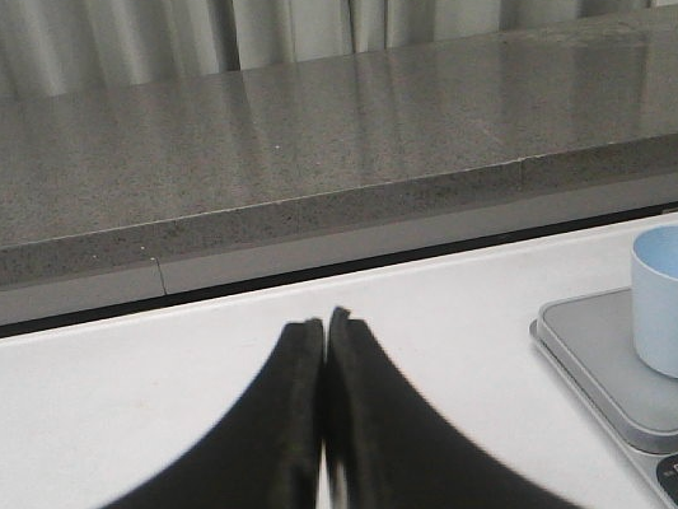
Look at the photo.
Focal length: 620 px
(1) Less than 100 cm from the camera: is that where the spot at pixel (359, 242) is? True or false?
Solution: True.
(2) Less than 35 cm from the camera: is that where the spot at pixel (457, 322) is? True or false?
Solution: False.
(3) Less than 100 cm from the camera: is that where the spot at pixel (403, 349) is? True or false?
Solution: True.
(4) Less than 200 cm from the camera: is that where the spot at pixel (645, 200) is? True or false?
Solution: True.
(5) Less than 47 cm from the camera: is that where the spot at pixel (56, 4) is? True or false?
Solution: False.
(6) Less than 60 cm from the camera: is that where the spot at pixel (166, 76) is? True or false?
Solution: False.
